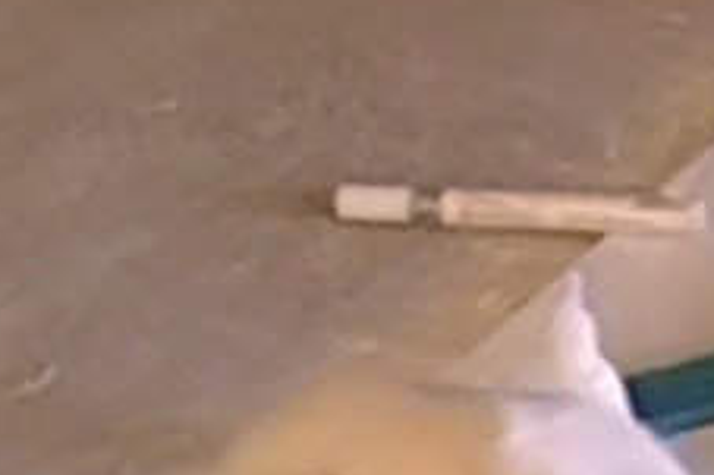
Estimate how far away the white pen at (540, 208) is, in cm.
73.5
